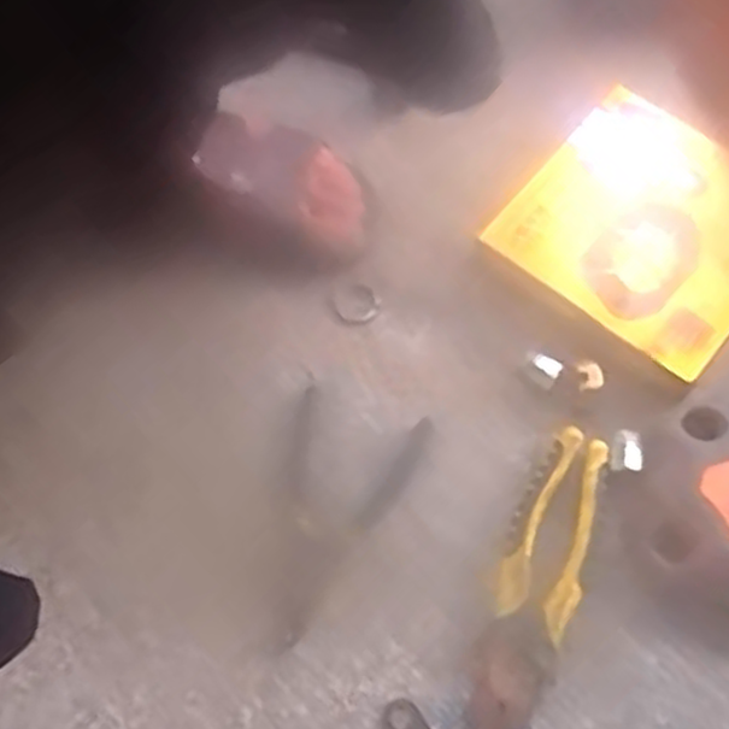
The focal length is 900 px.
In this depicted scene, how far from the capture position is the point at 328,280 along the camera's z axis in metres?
0.563

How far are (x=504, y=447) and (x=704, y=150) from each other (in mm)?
226

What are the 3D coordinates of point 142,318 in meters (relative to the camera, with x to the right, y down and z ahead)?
(-0.130, -0.027, 0.532)

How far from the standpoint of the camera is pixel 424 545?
1.643ft

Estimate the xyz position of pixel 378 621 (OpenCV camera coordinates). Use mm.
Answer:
(8, 137, 484)

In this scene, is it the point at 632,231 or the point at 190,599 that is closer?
the point at 190,599

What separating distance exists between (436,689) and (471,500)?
102 mm

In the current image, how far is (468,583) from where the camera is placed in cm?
48.8

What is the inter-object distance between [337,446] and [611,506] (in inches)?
6.20

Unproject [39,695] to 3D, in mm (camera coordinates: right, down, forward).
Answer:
(-172, 175, 481)

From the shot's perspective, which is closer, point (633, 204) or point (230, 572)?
point (230, 572)

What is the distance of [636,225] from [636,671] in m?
0.255

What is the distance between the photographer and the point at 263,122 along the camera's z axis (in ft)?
1.891

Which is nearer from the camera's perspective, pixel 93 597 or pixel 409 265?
pixel 93 597

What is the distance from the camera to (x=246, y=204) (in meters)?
0.558

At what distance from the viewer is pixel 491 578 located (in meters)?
0.489

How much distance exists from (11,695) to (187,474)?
0.477 ft

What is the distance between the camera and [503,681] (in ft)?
1.532

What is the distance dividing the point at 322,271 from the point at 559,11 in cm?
25.0

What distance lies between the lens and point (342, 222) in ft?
1.864

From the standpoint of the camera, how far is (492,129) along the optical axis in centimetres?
59.3
